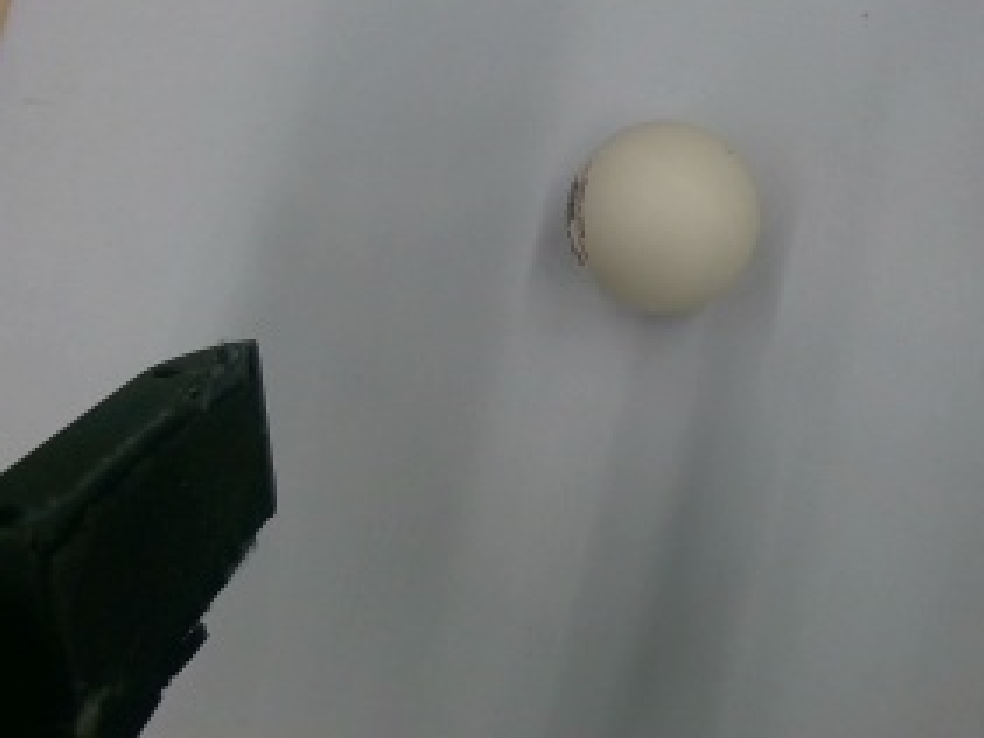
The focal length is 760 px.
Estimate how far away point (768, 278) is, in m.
0.176
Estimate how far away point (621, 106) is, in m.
0.188
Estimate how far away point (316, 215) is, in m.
0.201
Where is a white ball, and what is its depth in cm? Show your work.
Location: (663, 204)
Edge pixels: (598, 150), (730, 281)
Apparent span = sqrt((730 - 598)^2 + (281 - 150)^2) = 186 px
Real span ≈ 3.7 cm
Distance from the camera = focal length * real span / apparent span = 760 * 3.7 / 186 = 15.1 cm
